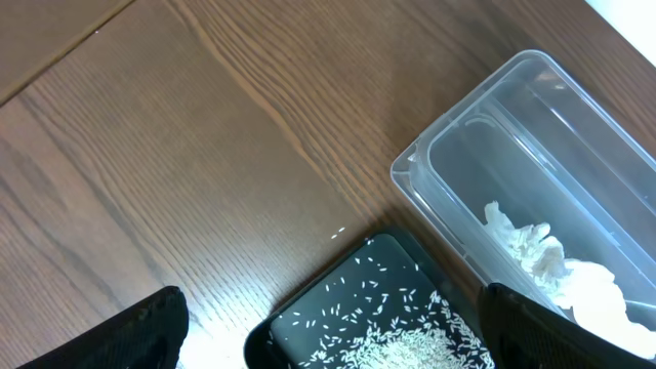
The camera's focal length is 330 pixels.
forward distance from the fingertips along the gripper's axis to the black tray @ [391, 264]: 19.3cm
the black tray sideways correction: Right 6.2cm
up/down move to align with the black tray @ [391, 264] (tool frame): Down 14.7cm
